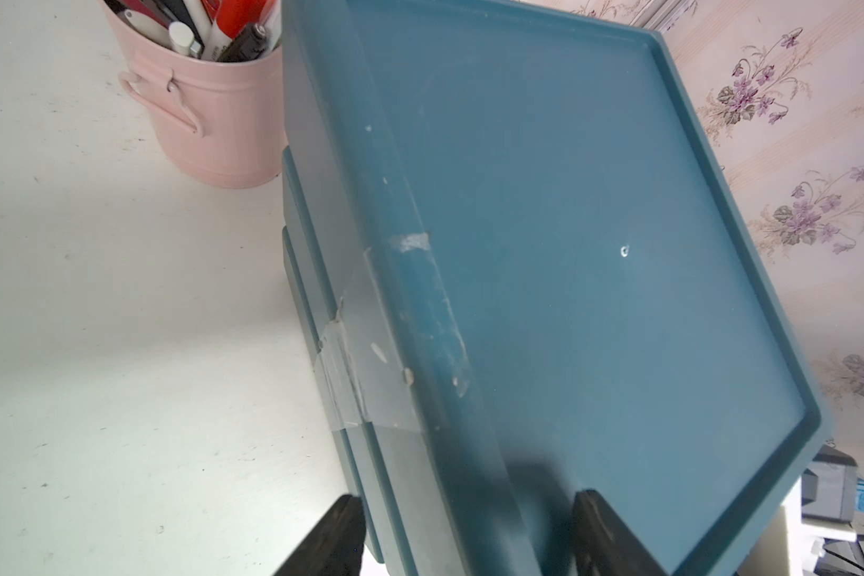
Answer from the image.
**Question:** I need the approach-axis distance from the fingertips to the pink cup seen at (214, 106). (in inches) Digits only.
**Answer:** 7.0

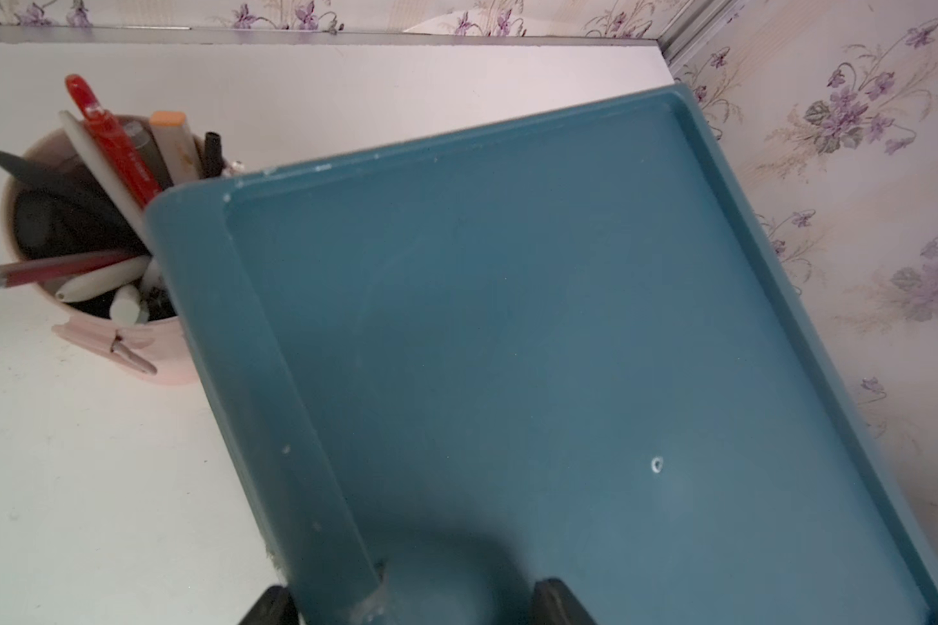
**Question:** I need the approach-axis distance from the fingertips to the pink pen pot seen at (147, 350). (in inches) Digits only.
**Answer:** 4.7

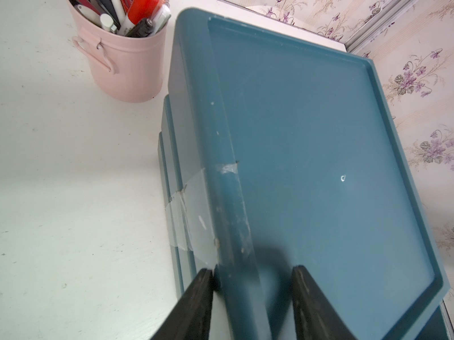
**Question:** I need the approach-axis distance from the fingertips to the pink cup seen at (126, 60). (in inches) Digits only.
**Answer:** 7.1

